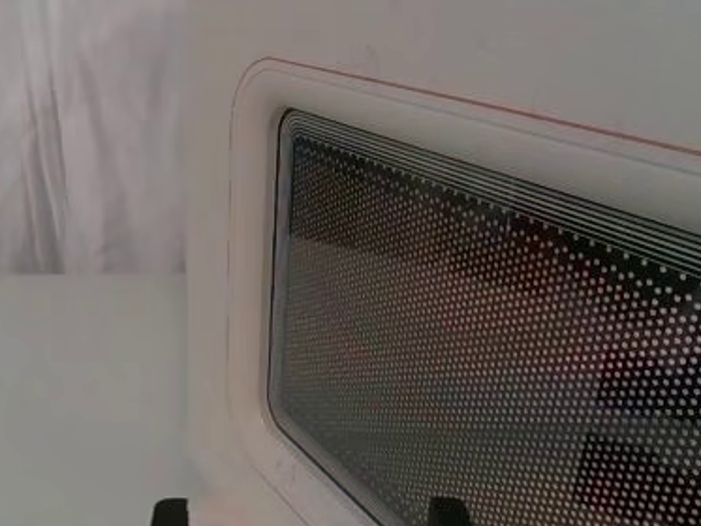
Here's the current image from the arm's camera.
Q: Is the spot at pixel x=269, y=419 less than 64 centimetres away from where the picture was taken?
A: yes
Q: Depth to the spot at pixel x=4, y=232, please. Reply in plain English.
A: The depth of the spot at pixel x=4, y=232 is 65.0 centimetres.
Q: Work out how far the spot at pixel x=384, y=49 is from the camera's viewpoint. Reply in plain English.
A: The range from the camera to the spot at pixel x=384, y=49 is 20.9 centimetres.
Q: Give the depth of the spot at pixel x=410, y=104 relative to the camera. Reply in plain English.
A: The spot at pixel x=410, y=104 appears at a camera distance of 20.6 centimetres.
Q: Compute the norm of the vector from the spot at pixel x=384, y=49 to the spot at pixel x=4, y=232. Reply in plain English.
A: Taking depth into account, the spot at pixel x=384, y=49 and the spot at pixel x=4, y=232 are 54.9 centimetres apart.
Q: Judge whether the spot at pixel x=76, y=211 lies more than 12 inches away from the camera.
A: yes
